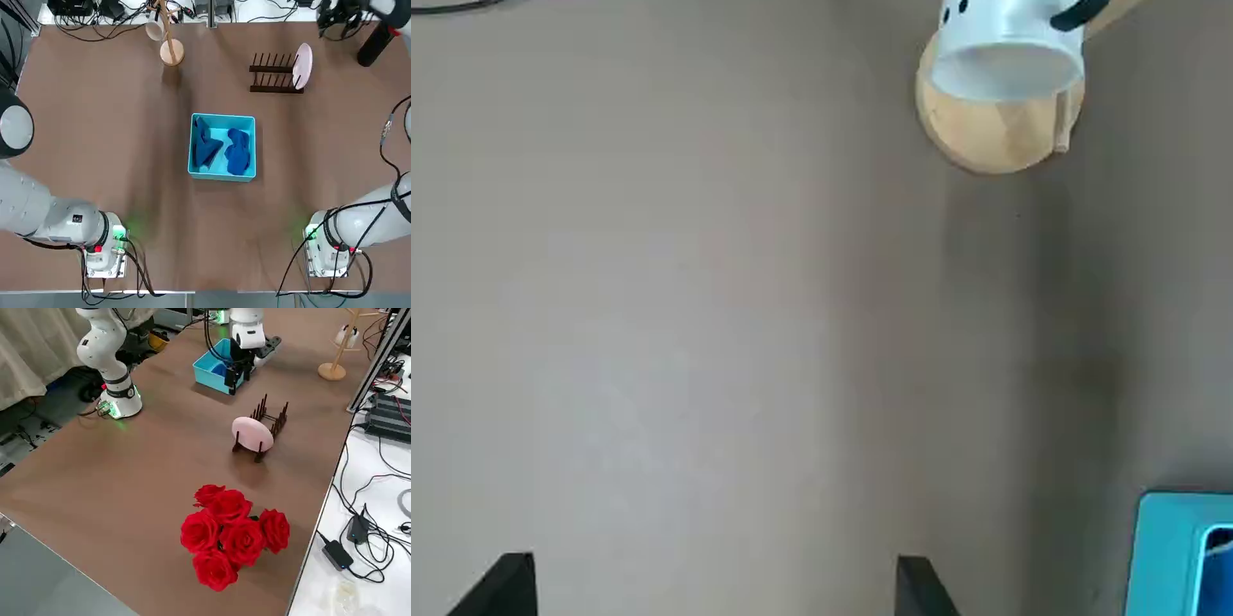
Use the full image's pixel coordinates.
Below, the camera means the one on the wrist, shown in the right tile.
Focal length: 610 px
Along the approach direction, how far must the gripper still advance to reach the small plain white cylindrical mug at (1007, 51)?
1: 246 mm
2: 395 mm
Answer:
1
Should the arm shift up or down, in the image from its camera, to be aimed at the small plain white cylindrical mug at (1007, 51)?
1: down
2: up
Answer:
2
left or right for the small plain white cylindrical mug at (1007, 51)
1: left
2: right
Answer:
2
